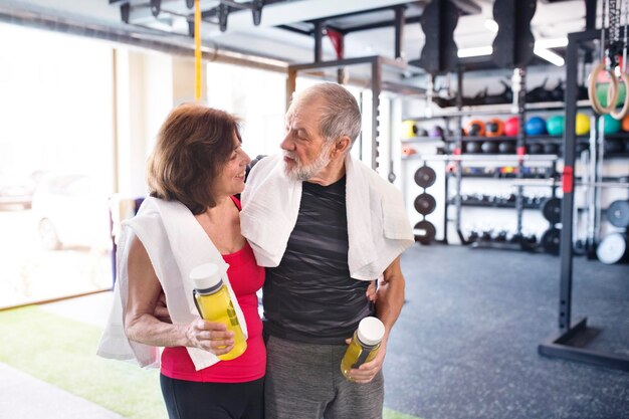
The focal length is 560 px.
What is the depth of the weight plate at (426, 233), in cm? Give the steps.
Opposite edges: (425, 219), (425, 245)
Real size ≈ 23.7 cm
Size in pixels = 245 − 219 = 26 px
Depth = focal length × real size / size in pixels = 560 × 23.7 / 26 = 510.5 cm
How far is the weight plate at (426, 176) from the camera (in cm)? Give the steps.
Opposite edges: (425, 164), (425, 188)
Real size ≈ 21.4 cm
Size in pixels = 188 − 164 = 24 px
Depth = focal length × real size / size in pixels = 560 × 21.4 / 24 = 499.3 cm
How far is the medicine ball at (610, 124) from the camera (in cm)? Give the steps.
Opposite edges: (608, 114), (608, 135)
Real size ≈ 26.9 cm
Size in pixels = 135 − 114 = 21 px
Depth = focal length × real size / size in pixels = 560 × 26.9 / 21 = 717.3 cm
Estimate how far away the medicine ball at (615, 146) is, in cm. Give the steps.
Opposite edges: (603, 146), (624, 146)
Real size ≈ 26.6 cm
Size in pixels = 624 − 603 = 21 px
Depth = focal length × real size / size in pixels = 560 × 26.6 / 21 = 709.3 cm
